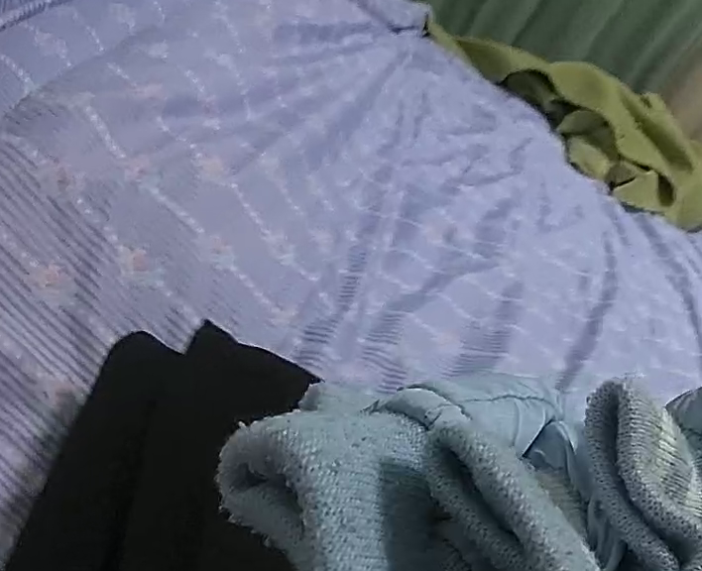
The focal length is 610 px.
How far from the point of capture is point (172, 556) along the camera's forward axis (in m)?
0.26

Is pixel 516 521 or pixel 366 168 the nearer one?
pixel 516 521

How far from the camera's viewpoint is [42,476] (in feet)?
1.11

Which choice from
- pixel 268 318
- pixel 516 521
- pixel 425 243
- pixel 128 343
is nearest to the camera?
pixel 516 521

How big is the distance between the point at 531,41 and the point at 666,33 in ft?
1.56

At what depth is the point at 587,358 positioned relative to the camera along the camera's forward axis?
2.145ft

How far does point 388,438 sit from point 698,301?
1.03 metres

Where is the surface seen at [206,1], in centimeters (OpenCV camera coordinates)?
(-16.9, -30.8, 59.4)

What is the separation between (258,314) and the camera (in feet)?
1.54

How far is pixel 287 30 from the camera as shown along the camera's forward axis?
2.117 feet

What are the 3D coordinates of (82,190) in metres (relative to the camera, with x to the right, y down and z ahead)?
(-0.191, -0.076, 0.400)

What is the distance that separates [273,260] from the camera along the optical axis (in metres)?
0.50

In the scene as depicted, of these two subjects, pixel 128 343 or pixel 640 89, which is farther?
pixel 640 89

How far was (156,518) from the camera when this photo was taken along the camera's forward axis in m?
0.27

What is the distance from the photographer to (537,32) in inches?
78.94

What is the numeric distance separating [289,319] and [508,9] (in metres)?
1.90

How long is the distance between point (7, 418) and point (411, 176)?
55.5 centimetres

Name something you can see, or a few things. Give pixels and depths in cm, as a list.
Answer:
- black garment (147,530): 26.6 cm
- knitted cuffs (444,560): 7.6 cm
